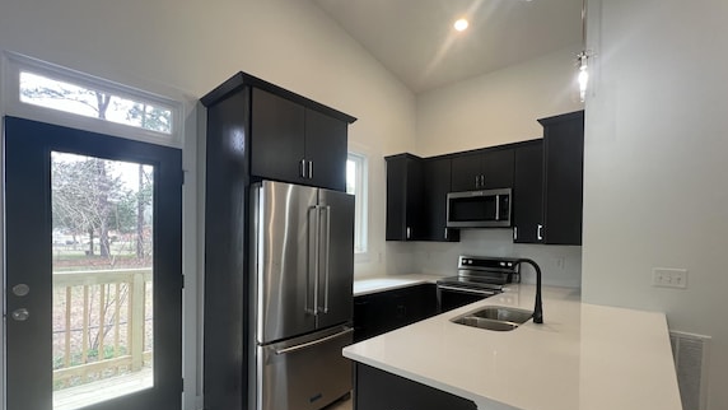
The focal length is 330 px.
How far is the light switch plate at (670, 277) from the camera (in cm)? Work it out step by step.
Edges: (652, 278), (687, 279)
True size: about 23.3 cm
Size in the image = sqrt((687 - 652)^2 + (279 - 278)^2) = 35 px
Distance from the camera = focal length * true size / size in the image = 330 * 23.3 / 35 = 219.7 cm
